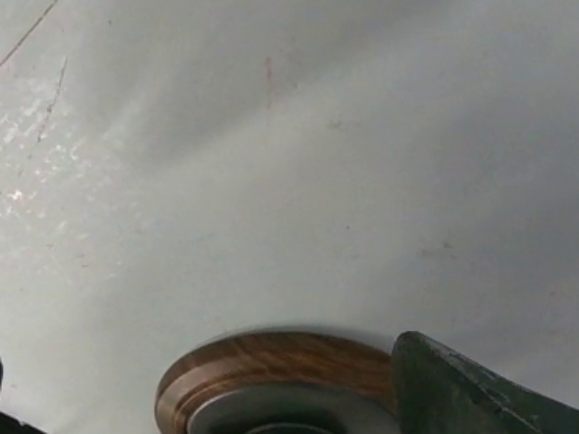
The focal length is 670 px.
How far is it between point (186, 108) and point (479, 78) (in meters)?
0.059

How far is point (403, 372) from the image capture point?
0.459 ft

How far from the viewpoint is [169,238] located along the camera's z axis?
0.172 meters

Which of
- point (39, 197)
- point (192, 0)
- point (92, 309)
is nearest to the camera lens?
point (192, 0)

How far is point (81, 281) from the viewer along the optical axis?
0.185m

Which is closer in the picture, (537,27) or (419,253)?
(537,27)

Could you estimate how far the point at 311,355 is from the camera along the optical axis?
0.197 m

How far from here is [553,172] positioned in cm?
15.6

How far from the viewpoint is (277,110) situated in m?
0.144

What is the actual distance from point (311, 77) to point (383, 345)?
3.72 inches

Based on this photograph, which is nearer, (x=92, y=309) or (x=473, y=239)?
(x=473, y=239)

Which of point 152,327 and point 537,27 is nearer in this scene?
point 537,27

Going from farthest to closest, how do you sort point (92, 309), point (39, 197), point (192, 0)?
1. point (92, 309)
2. point (39, 197)
3. point (192, 0)

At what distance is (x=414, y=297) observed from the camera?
18.6 cm

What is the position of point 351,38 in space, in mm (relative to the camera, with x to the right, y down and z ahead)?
(11, -34, 133)

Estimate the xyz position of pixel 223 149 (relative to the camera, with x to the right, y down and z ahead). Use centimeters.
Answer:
(-1.5, -1.5, 15.2)

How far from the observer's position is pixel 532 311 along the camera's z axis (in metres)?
0.189

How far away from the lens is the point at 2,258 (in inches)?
7.01

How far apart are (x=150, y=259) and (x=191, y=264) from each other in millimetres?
11

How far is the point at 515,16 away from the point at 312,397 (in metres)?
0.121

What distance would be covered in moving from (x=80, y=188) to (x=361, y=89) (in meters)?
0.070

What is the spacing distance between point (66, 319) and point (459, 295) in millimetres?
114

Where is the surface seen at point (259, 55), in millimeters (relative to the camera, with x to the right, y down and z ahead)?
(-6, -32, 136)
